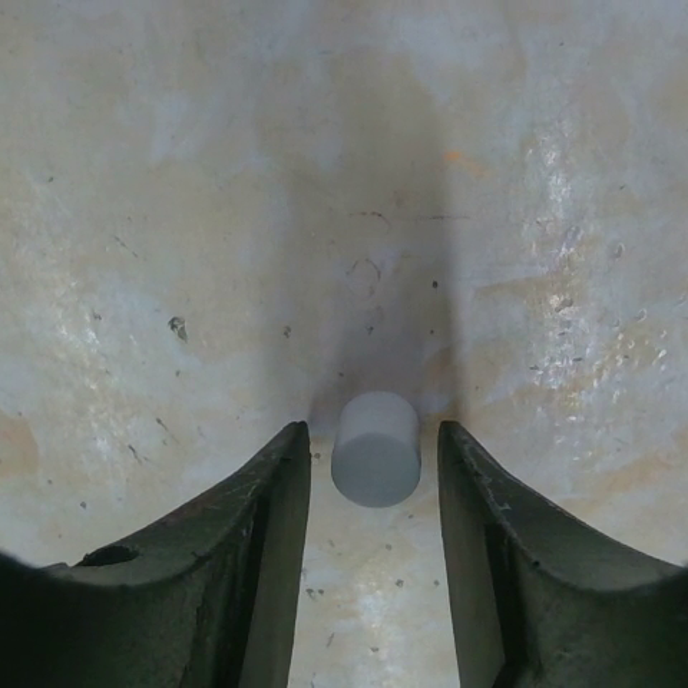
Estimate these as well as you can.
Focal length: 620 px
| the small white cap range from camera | 13.7 cm |
